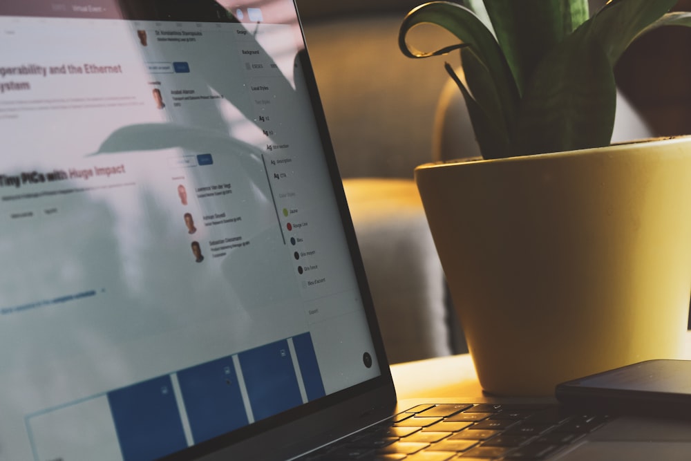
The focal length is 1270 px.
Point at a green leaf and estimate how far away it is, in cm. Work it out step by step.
Position in the image: (568, 99)
Edges: (540, 153), (595, 38)
Span in the image = sqrt((595 - 540)**2 + (153 - 38)**2) = 127 px
Actual span ~ 6.5 cm
Depth = focal length * actual span / span in the image = 1270 * 6.5 / 127 = 65.0 cm
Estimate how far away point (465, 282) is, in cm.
66.8
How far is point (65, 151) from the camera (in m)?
0.55
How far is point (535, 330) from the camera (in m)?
0.65
